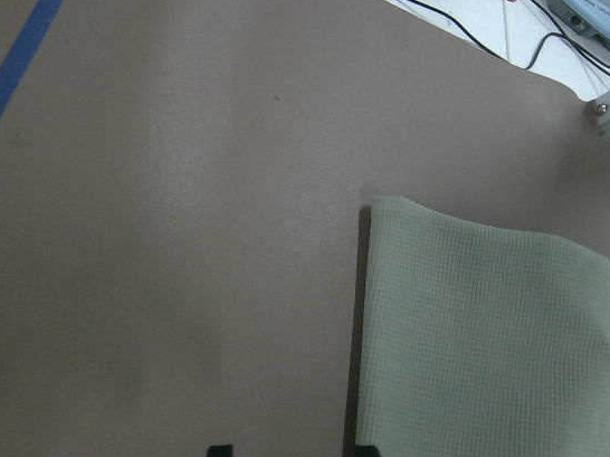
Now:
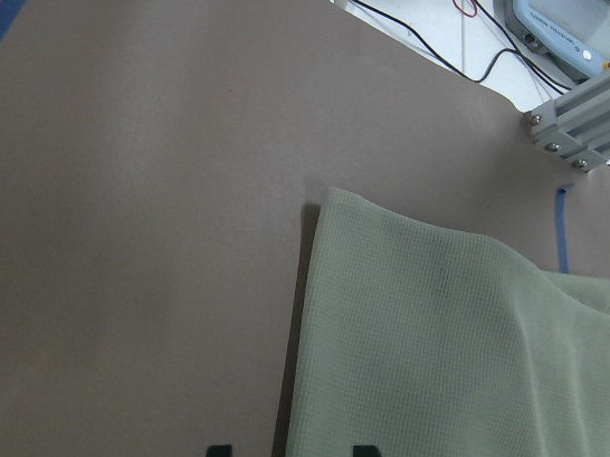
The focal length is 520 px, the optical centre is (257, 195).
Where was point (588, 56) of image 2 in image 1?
out of view
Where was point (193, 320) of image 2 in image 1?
[253, 353]
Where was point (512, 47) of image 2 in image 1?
[557, 31]
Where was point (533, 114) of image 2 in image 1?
[598, 103]
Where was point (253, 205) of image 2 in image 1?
[308, 221]
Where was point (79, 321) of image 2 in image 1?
[132, 362]
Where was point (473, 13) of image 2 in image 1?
out of view
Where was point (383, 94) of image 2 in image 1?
[437, 90]
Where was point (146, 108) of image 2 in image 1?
[189, 123]
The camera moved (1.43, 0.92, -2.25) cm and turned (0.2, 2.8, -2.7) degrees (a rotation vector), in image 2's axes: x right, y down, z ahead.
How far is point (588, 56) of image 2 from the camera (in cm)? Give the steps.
Match in image 1: out of view, so can't triangulate
Estimated depth ≈ 70.6 cm
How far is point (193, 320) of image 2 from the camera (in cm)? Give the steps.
Match in image 1: (253, 353)
Lens distortion: small
Without the rotation = (253, 353) rotated by (-0.2, -2.8, 2.7) degrees = (220, 354)
Shift in y = 354 - 320 = 34 px
Pixels from centre = 354 - 195 = 159 px
Depth = (focal length · move down - pixels from centre · move ahead) / shift = (520 · 0.92 - 159 · (-2.25)) / 34 = (478.4 - (-357.75)) / 34 = 836.15 / 34 = 24.6 cm
